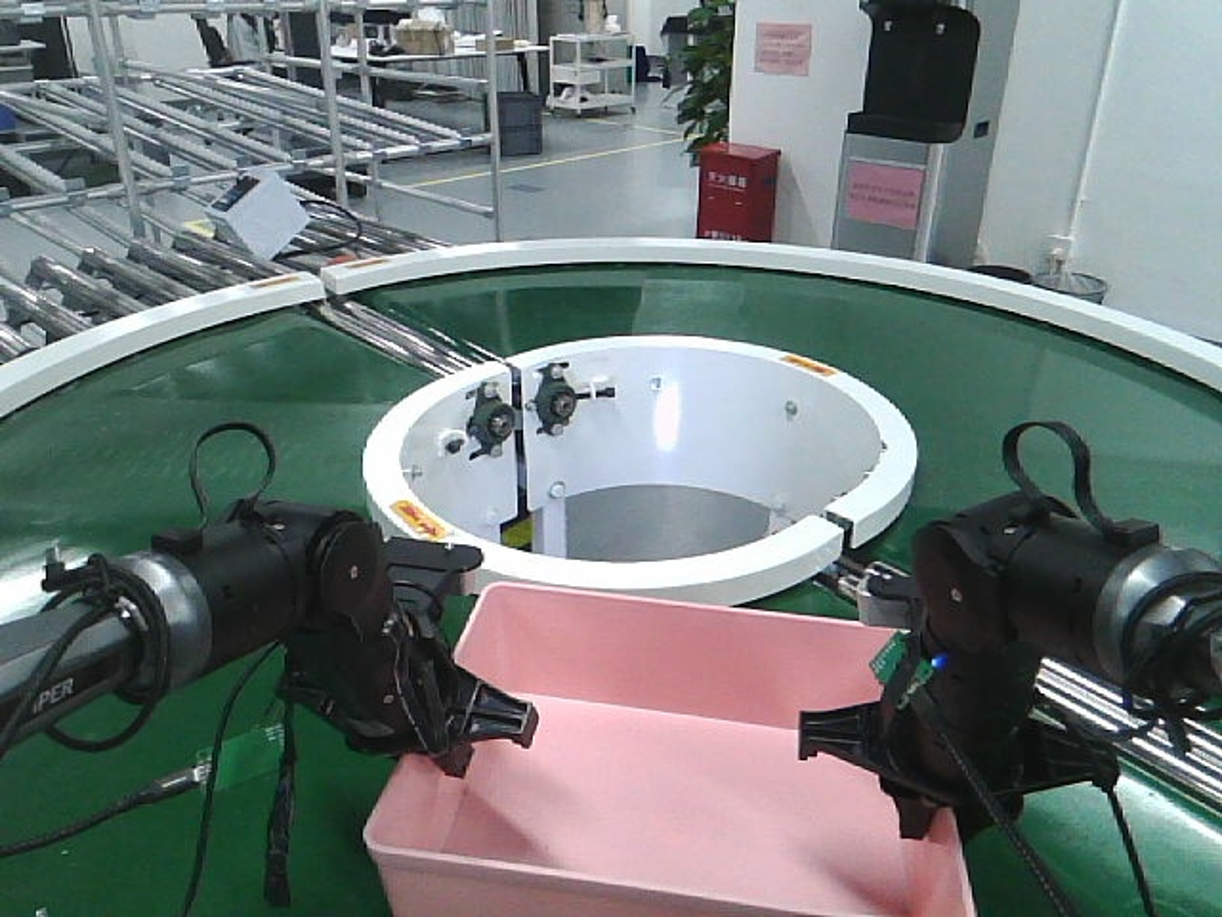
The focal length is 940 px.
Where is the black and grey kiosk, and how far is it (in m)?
(900, 180), 3.320 m
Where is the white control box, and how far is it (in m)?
(252, 207), 1.990 m
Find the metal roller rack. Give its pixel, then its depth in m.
(121, 121), 2.092 m
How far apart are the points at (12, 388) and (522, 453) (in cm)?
66.0
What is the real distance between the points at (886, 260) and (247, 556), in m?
1.542
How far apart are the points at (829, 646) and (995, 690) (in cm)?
24.6
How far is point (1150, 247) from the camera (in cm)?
320.5
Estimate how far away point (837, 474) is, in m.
1.234
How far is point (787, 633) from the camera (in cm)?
68.3
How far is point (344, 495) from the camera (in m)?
1.031
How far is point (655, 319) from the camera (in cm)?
156.5
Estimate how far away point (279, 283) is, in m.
1.587
